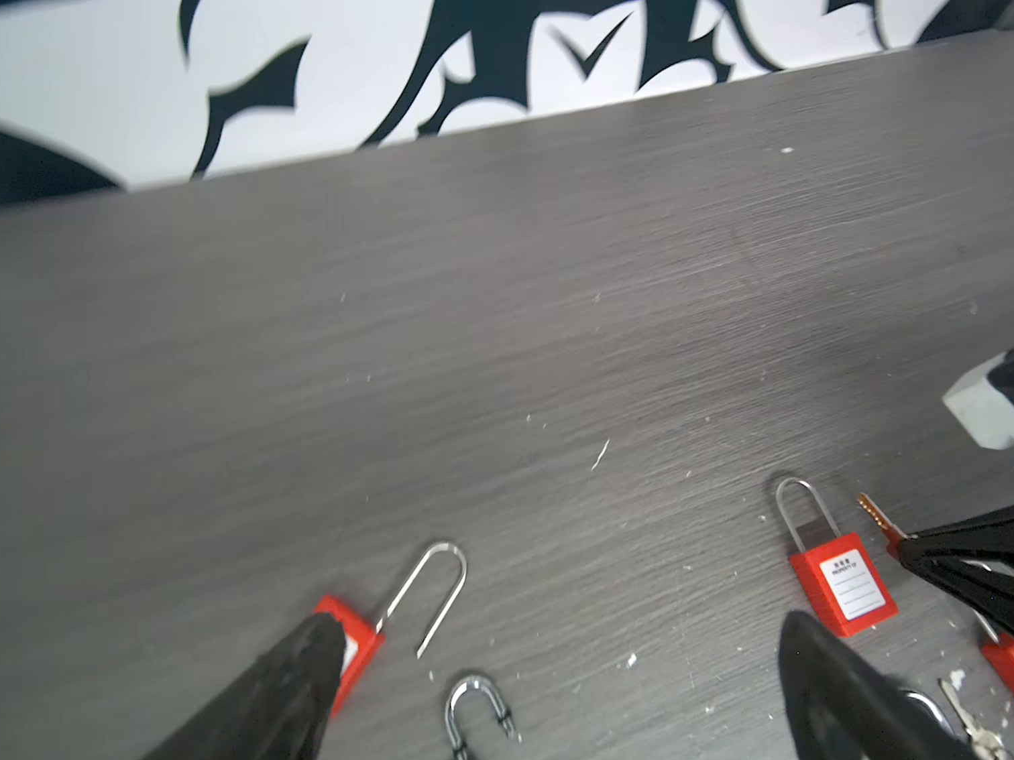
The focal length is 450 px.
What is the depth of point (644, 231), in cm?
40.3
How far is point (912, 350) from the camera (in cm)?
36.0
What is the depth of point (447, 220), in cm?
40.1
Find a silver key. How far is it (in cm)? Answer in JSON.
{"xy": [982, 735], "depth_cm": 25.4}
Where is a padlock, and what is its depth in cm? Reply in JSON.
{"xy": [852, 601], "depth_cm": 26.2}
